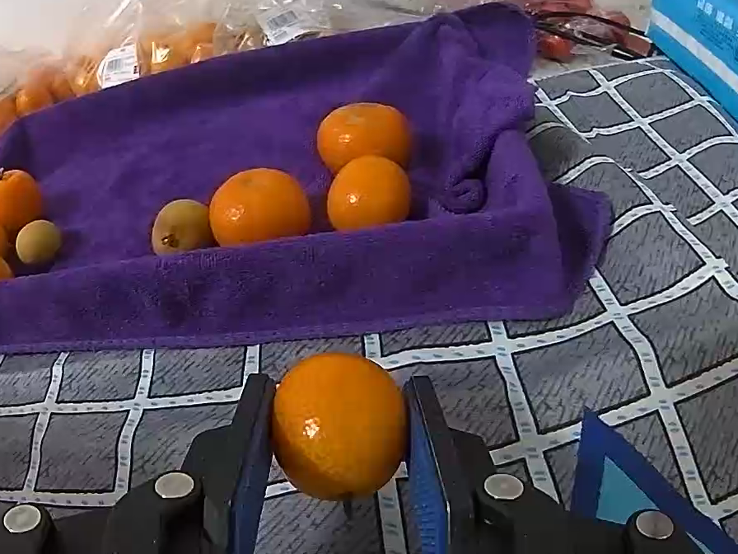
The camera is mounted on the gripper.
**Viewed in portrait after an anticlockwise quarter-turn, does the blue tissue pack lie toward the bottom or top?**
Top.

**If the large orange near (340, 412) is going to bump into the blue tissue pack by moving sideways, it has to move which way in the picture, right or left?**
Right.

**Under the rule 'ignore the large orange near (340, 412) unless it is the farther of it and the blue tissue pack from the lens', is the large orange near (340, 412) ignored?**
Yes.

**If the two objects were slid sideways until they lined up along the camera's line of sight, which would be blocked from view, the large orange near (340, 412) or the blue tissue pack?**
The blue tissue pack.

